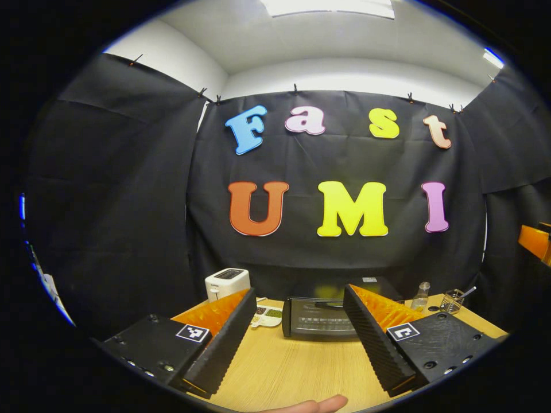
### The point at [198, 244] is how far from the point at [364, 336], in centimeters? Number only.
102.1

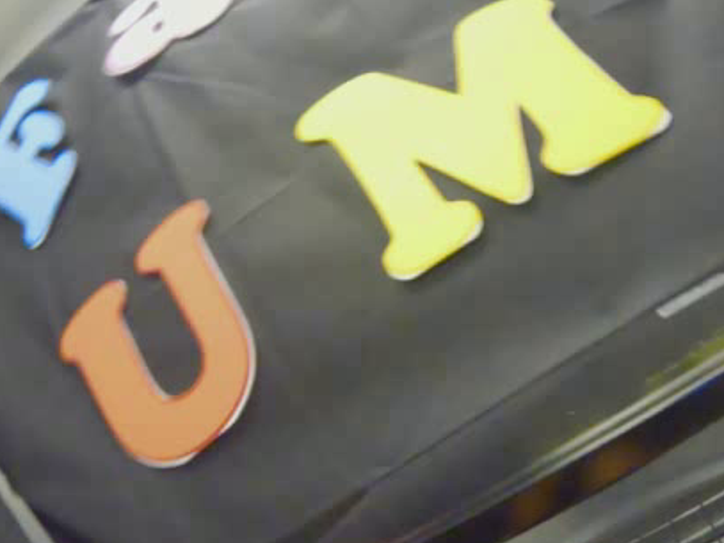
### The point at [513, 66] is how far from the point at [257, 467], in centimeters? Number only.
60.7

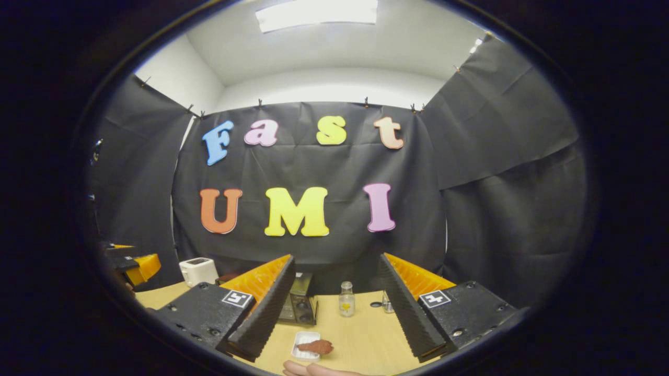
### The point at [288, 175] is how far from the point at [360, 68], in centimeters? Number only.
192.2

